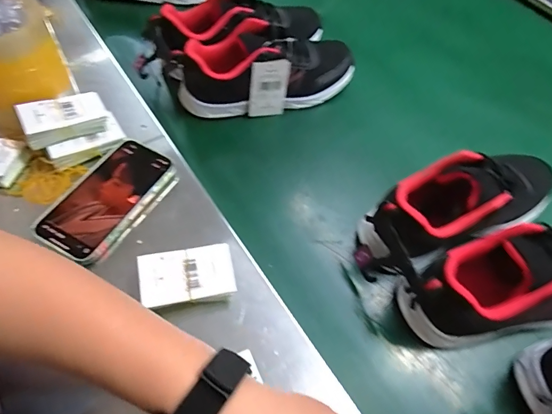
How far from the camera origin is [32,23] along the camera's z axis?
1.265 feet

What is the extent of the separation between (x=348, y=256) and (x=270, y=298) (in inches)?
4.29

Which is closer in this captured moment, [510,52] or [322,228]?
[322,228]

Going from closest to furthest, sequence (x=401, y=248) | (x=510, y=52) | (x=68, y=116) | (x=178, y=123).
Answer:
(x=401, y=248), (x=68, y=116), (x=178, y=123), (x=510, y=52)

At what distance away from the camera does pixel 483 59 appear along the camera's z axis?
0.625 meters

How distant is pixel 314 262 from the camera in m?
0.427

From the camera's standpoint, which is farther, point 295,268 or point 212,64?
point 212,64

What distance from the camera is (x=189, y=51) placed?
0.467 meters

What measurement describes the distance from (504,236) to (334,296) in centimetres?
18.0

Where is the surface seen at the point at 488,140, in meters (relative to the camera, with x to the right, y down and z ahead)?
(0.303, -0.095, 0.534)

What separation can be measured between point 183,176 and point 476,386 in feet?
1.257

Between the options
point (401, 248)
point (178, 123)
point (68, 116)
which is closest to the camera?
point (401, 248)

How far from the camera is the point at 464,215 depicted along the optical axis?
38.3 centimetres

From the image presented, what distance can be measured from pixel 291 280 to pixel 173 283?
0.459ft

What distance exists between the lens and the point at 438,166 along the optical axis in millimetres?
403

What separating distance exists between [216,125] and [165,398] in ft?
1.258

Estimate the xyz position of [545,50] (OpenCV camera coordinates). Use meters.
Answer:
(0.467, -0.271, 0.652)

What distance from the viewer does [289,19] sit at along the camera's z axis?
0.573 m

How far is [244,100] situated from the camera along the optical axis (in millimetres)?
509

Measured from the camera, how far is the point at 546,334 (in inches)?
15.42

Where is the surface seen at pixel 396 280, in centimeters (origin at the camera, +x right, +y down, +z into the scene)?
(12.2, 7.4, 38.1)

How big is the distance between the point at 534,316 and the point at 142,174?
0.425 meters

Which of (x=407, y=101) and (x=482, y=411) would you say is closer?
(x=482, y=411)
